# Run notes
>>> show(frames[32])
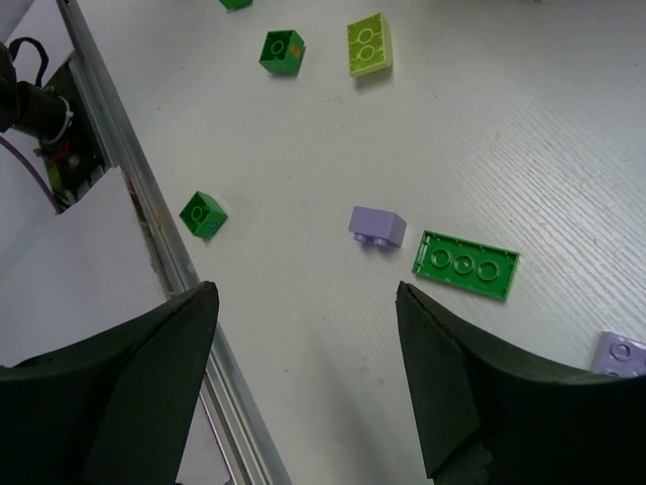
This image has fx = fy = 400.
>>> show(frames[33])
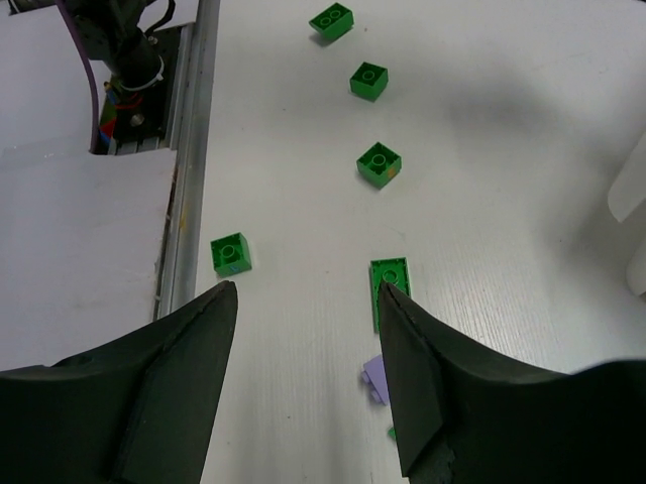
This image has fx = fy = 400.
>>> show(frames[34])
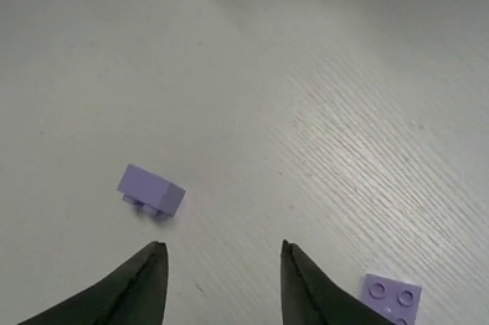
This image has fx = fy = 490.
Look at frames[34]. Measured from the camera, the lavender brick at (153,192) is 30.7 cm away.
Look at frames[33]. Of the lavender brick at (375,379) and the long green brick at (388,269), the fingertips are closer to the lavender brick.
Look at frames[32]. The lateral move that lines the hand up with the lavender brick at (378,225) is 4.4 cm right.
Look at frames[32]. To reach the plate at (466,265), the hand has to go right.
